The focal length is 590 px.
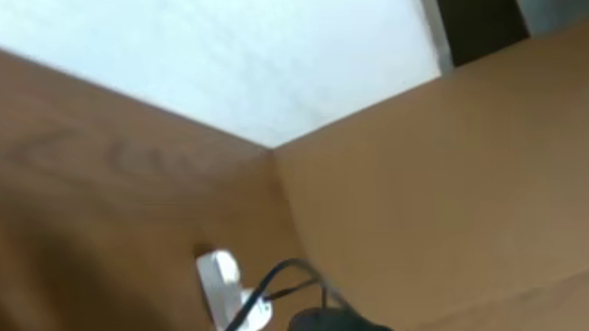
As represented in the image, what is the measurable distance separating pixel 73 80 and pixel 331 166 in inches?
23.22

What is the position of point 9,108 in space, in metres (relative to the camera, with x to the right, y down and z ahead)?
(-0.249, -0.049, 0.534)

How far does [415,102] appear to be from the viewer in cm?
108.2

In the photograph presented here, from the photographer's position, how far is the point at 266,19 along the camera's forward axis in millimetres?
663

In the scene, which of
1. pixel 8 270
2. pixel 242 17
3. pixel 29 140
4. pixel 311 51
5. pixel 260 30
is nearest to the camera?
pixel 8 270

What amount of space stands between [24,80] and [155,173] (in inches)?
7.92

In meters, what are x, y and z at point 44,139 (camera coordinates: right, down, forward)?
(-0.231, -0.024, 0.561)

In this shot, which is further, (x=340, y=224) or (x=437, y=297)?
(x=340, y=224)

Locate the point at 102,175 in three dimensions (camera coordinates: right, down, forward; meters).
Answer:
(-0.199, 0.011, 0.625)

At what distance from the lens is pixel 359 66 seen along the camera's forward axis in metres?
0.902

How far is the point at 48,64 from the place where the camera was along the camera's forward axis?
60.9 cm

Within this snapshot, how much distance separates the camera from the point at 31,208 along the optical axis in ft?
1.667

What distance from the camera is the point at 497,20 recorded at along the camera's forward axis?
1083 millimetres

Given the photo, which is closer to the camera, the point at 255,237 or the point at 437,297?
the point at 255,237

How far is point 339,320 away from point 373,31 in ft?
1.692

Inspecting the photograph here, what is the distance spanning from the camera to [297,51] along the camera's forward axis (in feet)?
2.541

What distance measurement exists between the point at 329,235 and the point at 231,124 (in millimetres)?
304

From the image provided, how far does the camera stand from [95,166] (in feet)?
2.024

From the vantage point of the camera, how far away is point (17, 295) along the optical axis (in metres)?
0.455

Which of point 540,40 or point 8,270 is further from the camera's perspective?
point 540,40

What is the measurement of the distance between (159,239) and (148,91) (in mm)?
192

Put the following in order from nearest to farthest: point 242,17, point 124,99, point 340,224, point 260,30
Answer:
point 242,17 → point 260,30 → point 124,99 → point 340,224

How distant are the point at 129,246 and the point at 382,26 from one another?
425mm
